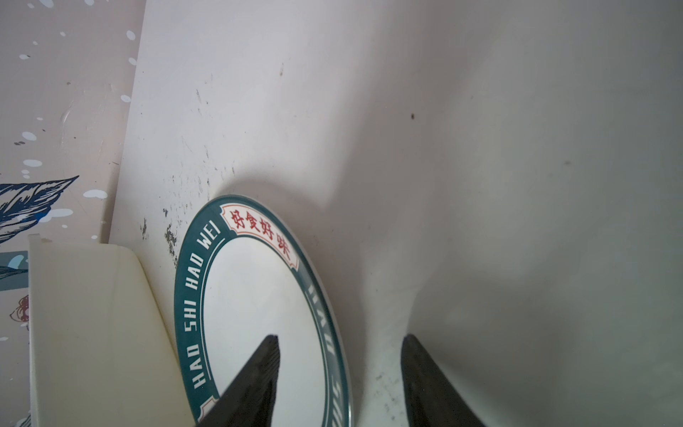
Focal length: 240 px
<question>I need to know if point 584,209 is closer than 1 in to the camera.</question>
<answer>No</answer>
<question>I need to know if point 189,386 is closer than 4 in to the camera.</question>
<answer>No</answer>
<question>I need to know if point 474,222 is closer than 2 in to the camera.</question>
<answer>No</answer>
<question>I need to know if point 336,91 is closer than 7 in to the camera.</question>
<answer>Yes</answer>
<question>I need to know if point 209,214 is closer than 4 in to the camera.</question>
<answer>No</answer>
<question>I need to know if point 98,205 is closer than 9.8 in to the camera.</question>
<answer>No</answer>
